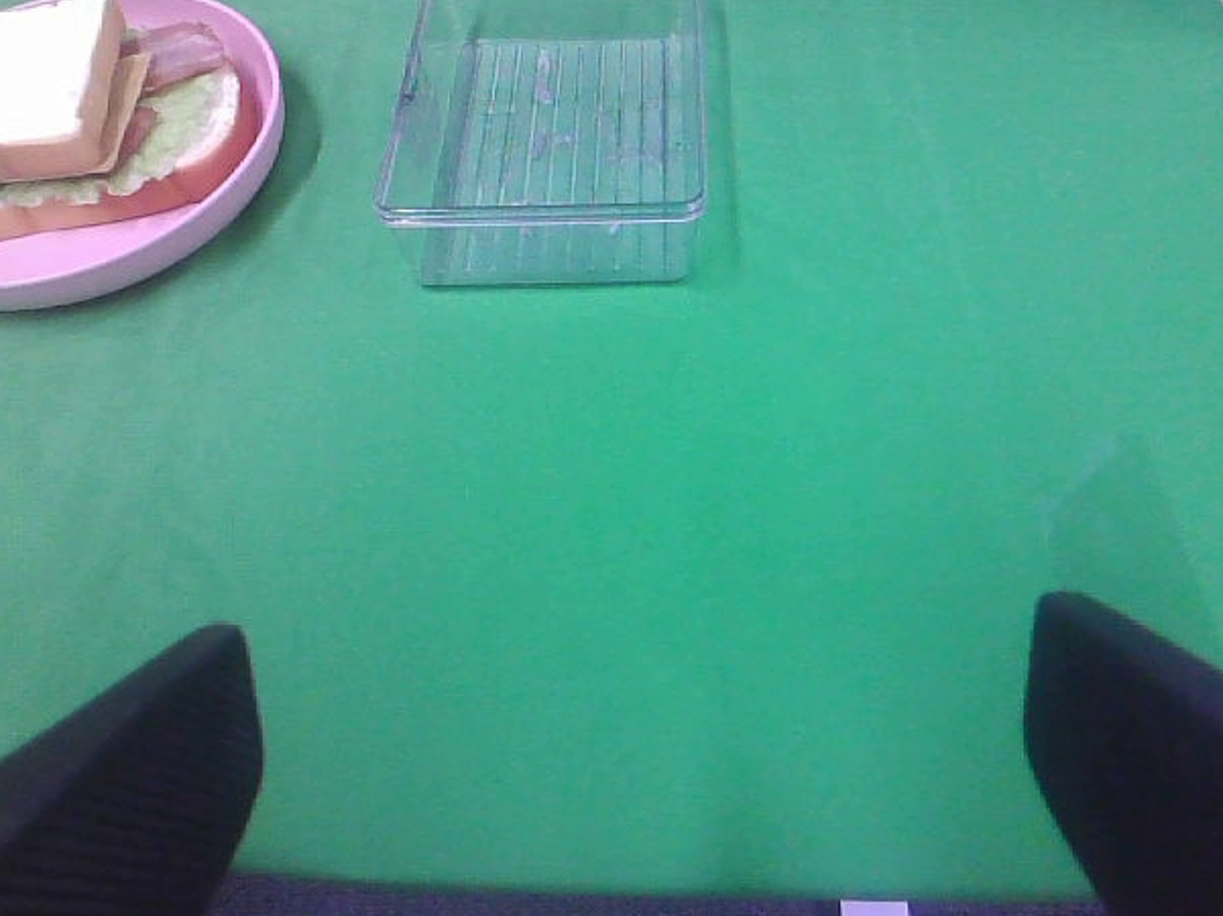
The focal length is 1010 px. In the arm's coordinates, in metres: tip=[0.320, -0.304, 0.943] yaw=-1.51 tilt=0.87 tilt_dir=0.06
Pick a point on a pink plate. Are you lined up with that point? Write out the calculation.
Pink plate: pixel (82, 263)
Going straight down, the gripper lands at: (608, 863)
Offset right in the image ≈ -0.231 m
Offset up in the image ≈ 0.245 m
Image right, in the arm's axes = (cos(yaw), sin(yaw)) = (cos(-1.51), sin(-1.51)) = (0.061, -0.998)
Image up, in the arm's axes = (-sin(yaw), cos(yaw)) = (0.998, 0.061)
Move = offset right × image right + offset up × image up = -0.231 × (0.061, -0.998) + 0.245 × (0.998, 0.061) = (0.230, 0.245) m
Target = tip + move = (0.320, -0.304) + (0.230, 0.245) = (0.550, -0.059) m
Length of the move = √(0.230² + 0.245²) = 0.336 m
Lined up (within 0.02 m)? 0.336 ≥ 0.02, so no
